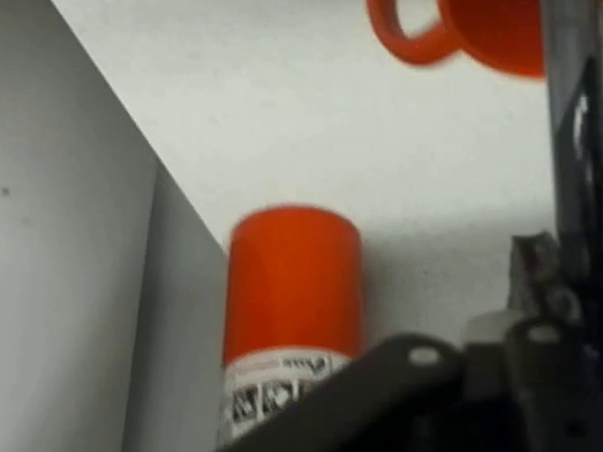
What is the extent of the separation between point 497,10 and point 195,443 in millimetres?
379

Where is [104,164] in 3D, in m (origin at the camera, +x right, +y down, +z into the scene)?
(-0.121, -0.039, 0.549)

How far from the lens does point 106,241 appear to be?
55.0 centimetres

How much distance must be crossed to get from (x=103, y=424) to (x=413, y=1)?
0.327 m

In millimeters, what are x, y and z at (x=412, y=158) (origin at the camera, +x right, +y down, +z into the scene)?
(63, -38, 471)

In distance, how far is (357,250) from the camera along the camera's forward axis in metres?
0.535

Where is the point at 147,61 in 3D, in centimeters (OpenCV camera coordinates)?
(-7.2, -7.9, 41.3)

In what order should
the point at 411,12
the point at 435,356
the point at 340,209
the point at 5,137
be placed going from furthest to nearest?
the point at 340,209 > the point at 5,137 > the point at 411,12 > the point at 435,356

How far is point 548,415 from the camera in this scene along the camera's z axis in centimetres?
9.8

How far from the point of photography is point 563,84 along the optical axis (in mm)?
142

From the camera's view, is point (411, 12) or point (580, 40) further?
point (411, 12)

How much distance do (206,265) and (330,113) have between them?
212 millimetres

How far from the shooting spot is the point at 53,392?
0.486 meters

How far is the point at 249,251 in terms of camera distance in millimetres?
516

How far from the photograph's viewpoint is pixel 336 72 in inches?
16.28

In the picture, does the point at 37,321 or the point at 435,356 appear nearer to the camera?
the point at 435,356

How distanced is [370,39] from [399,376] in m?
0.300

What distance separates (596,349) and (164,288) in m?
0.487

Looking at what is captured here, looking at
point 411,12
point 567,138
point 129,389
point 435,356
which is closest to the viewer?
point 435,356

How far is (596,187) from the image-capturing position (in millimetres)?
145

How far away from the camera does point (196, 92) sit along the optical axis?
431mm

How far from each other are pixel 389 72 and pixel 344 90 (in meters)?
0.026

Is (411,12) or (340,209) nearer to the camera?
(411,12)
